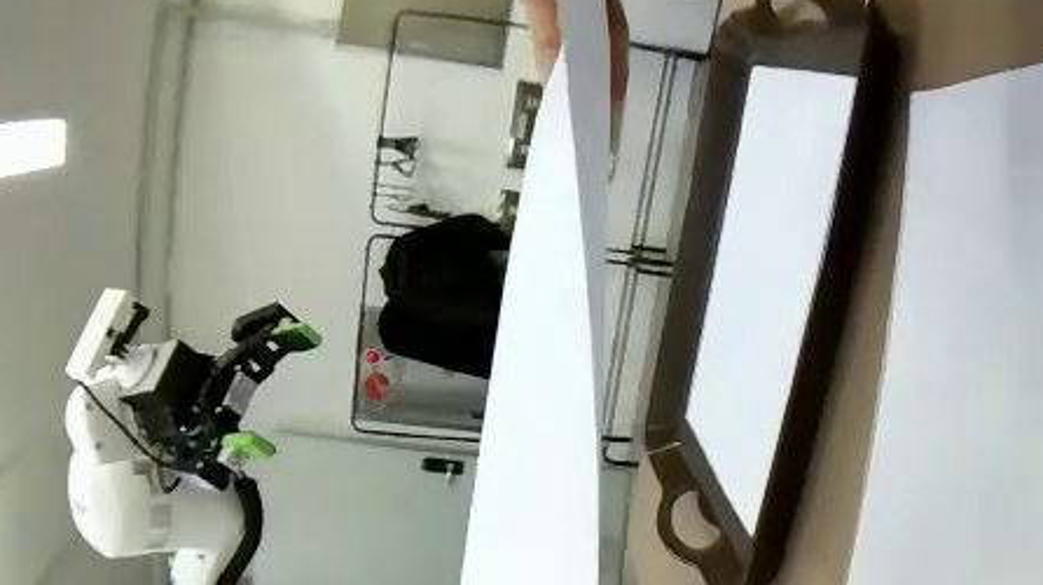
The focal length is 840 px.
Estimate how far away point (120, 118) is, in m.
3.255
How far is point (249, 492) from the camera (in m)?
0.763
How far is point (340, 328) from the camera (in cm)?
427.7
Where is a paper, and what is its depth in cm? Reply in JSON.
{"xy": [796, 111], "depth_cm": 53.2}
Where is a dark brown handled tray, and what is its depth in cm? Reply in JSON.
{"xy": [812, 47], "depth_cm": 50.7}
